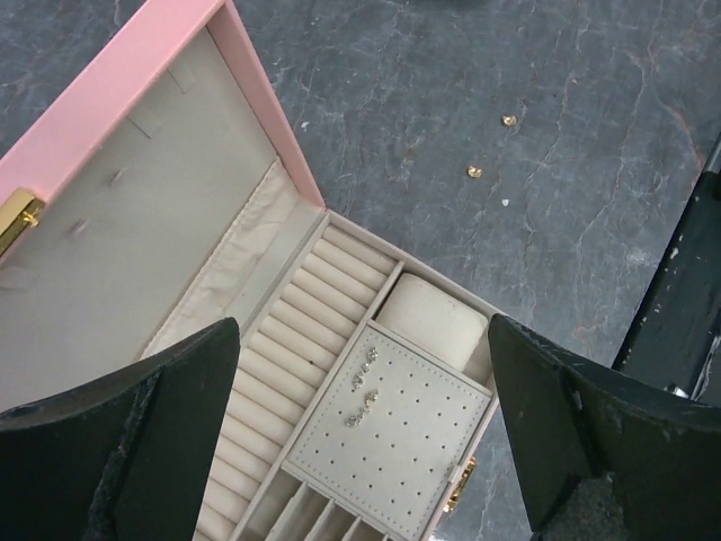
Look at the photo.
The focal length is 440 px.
Is it true that the part of the pink jewellery box @ (163, 213) is anywhere but the right half of the image?

Yes.

Which edge of the image, left or right, is the gold clasp @ (454, 498) closer to than the gripper is?

Right.

